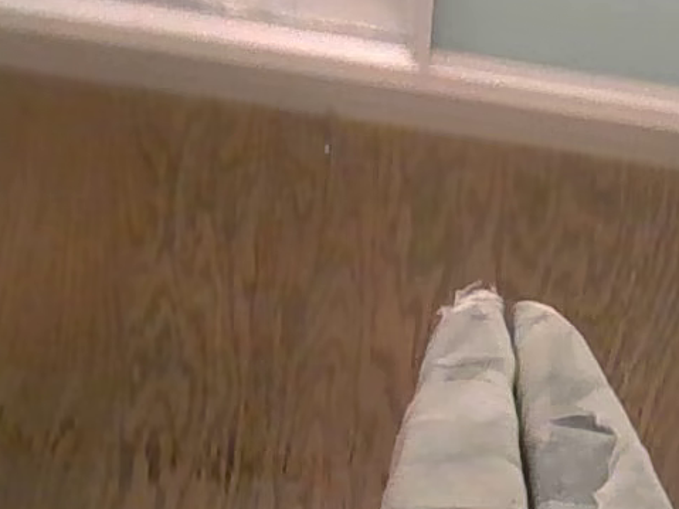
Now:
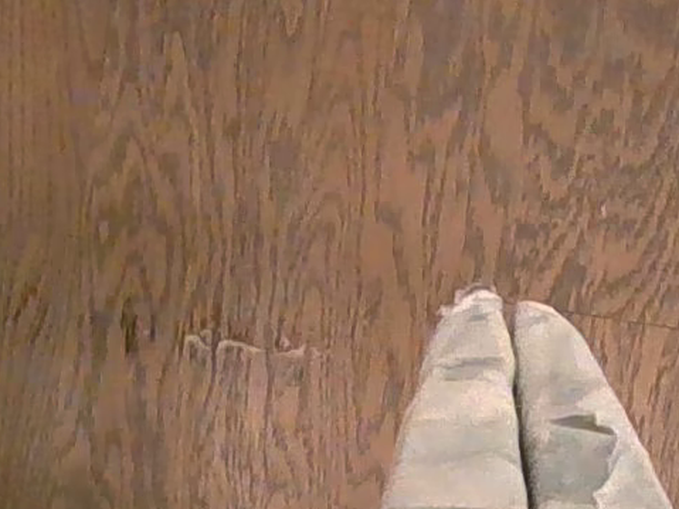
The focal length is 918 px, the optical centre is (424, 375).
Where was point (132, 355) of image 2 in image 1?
[154, 480]
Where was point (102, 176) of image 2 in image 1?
[138, 326]
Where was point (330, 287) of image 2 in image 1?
[332, 419]
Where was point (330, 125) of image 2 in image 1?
[334, 284]
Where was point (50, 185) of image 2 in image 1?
[92, 334]
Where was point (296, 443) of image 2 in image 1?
out of view
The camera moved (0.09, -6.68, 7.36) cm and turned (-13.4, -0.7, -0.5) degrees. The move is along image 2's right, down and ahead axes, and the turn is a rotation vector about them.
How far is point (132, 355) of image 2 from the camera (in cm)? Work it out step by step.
Same point in image 1: (154, 480)
Lens distortion: small
Corrected for the turn = (154, 480) rotated by (13.4, 0.7, 0.5) degrees = (166, 262)
Shift in y = 262 − 355 = -93 px
Pixels from centre = 262 − 375 = -113 px
Depth = (focal length × move down − pixels from centre × move ahead) / shift = (918 × (-6.68) − (-113) × 7.36) / (-93) = (-6132.24 − (-831.68)) / (-93) = -5300.56 / (-93) = 57.0 cm
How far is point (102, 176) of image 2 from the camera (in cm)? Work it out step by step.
Same point in image 1: (138, 326)
Lens distortion: small
Corrected for the turn = (138, 326) rotated by (13.4, 0.7, 0.5) degrees = (140, 102)
Shift in y = 102 − 176 = -74 px
Pixels from centre = 102 − 375 = -273 px
Depth = (focal length × move down − pixels from centre × move ahead) / shift = (918 × (-6.68) − (-273) × 7.36) / (-74) = (-6132.24 − (-2009.28)) / (-74) = -4122.96 / (-74) = 55.7 cm
